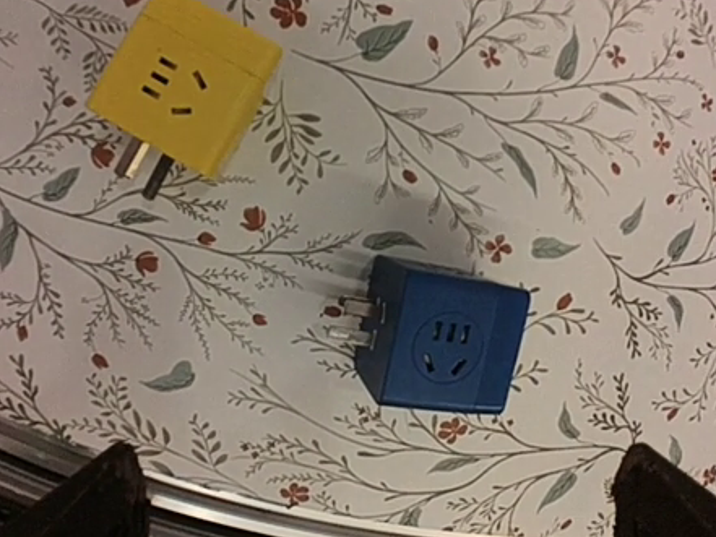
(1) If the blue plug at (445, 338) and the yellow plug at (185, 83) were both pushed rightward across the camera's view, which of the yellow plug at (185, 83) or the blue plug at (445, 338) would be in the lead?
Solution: The blue plug.
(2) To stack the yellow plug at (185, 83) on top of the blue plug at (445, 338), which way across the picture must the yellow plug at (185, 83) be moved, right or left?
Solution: Right.
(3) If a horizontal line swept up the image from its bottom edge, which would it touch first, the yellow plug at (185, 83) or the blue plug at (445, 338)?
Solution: The blue plug.
